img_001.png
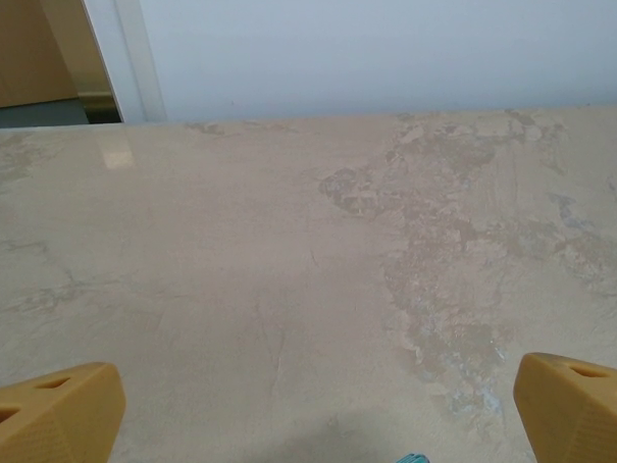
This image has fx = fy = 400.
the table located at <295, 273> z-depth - 37.7 centimetres
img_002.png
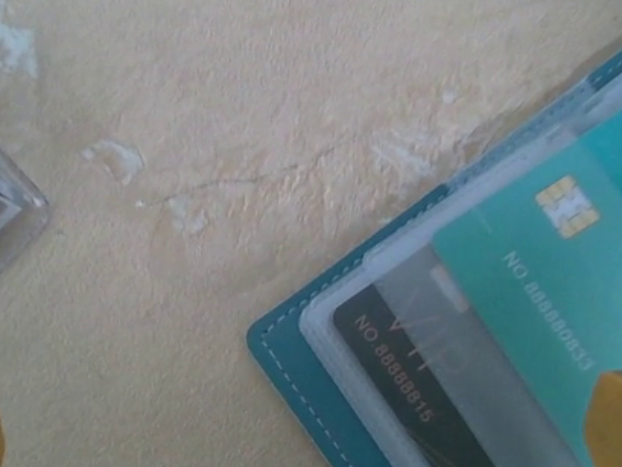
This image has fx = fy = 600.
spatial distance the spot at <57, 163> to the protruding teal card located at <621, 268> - 13.0 centimetres
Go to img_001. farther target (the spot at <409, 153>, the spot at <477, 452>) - the spot at <409, 153>
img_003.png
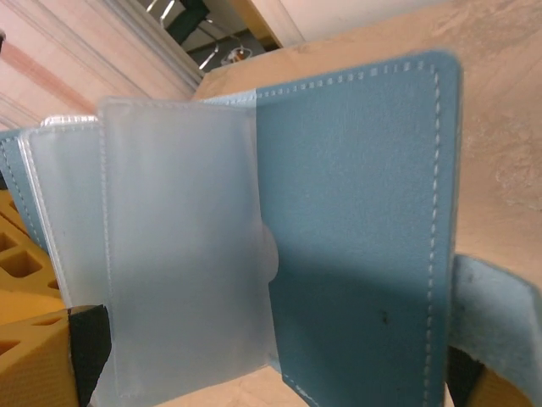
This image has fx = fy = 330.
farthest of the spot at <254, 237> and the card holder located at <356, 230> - the spot at <254, 237>
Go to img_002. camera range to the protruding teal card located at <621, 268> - 12.5 centimetres
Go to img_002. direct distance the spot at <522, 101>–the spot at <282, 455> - 10.1 centimetres
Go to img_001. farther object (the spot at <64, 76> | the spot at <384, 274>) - the spot at <64, 76>
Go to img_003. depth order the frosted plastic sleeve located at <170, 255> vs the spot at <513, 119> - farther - the spot at <513, 119>
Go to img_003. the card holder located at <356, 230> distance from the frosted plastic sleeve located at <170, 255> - 6.0 centimetres
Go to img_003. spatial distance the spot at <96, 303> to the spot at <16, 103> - 71.8 centimetres
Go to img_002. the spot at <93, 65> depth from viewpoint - 14.6 centimetres
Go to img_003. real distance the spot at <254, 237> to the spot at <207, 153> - 3.5 centimetres
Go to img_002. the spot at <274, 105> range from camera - 14.5 centimetres
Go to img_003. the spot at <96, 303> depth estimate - 10.8 centimetres
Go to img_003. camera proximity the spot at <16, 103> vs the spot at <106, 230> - the spot at <106, 230>
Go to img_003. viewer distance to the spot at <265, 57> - 72.7 centimetres
